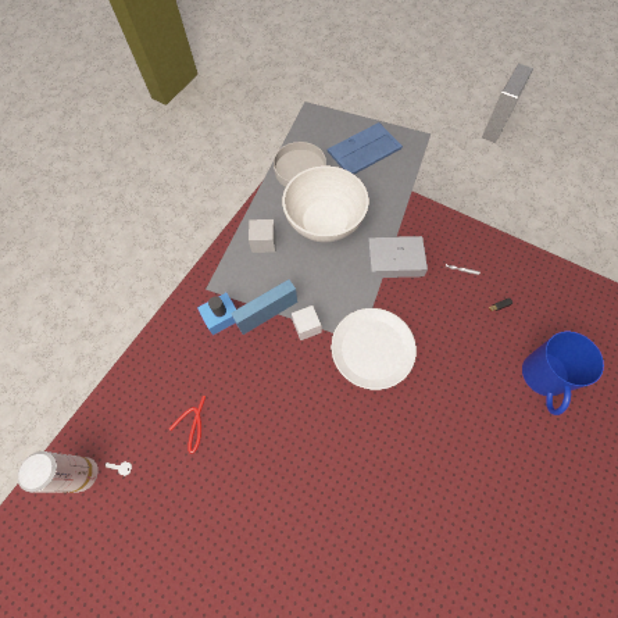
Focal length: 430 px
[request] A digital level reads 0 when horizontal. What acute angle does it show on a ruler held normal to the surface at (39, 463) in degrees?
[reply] 89
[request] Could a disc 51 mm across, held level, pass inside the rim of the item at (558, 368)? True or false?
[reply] True
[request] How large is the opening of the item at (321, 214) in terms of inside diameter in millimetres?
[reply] 165
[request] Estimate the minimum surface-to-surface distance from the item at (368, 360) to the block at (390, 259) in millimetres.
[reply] 73
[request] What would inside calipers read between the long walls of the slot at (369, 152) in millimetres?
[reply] 46
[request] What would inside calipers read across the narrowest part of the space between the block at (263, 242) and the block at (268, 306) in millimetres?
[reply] 102
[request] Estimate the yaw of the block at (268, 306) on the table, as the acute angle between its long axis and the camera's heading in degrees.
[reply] 61
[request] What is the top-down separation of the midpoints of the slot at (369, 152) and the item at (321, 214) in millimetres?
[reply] 213
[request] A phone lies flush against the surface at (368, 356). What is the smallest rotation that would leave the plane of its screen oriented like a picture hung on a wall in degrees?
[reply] 90
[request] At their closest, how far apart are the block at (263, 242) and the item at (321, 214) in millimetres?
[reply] 27
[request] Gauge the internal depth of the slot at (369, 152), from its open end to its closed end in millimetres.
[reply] 3
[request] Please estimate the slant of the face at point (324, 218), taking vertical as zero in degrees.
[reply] 90
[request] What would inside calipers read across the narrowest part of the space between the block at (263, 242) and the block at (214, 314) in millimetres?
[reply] 114
